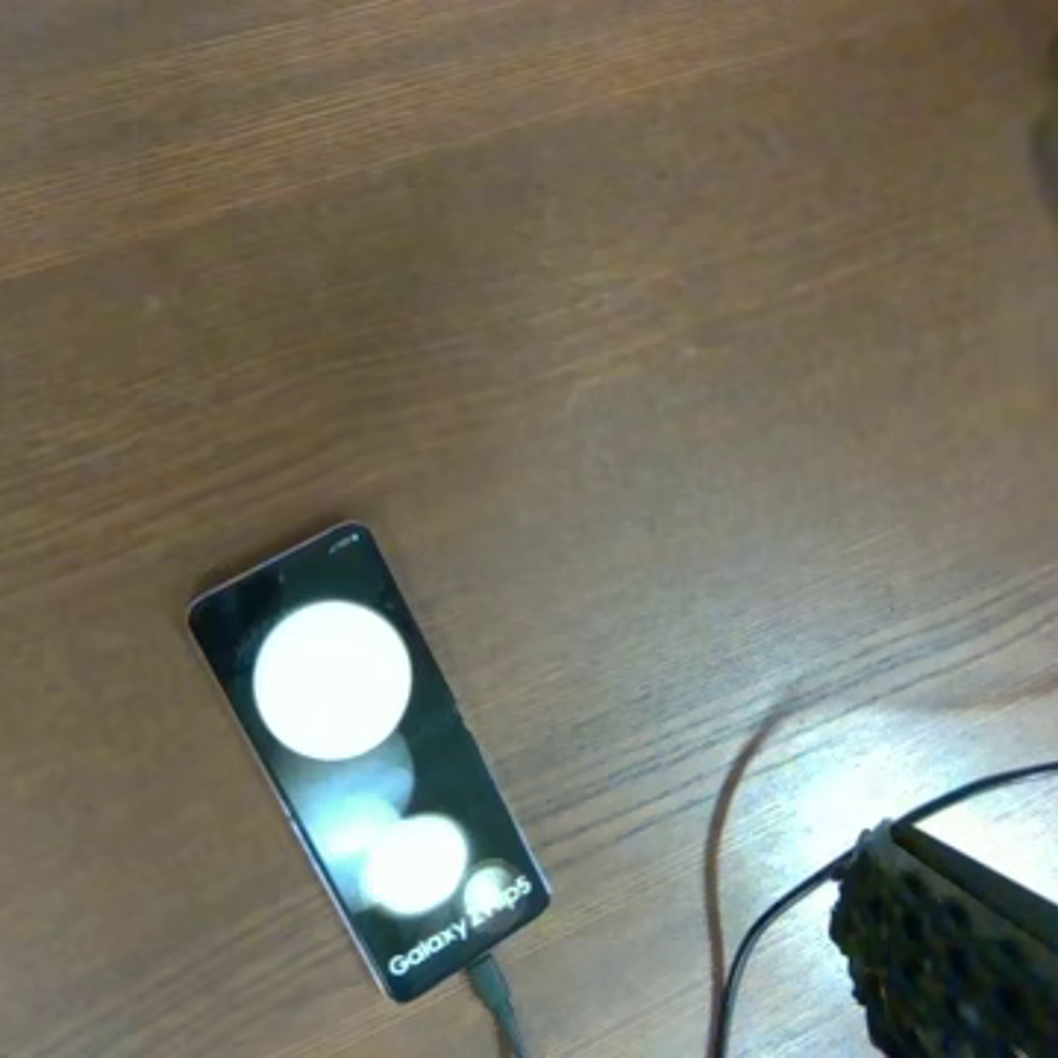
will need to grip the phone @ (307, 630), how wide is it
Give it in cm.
Approximately 7.0 cm.
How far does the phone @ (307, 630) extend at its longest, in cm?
Approximately 16.3 cm.
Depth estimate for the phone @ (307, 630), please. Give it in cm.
Approximately 33.3 cm.
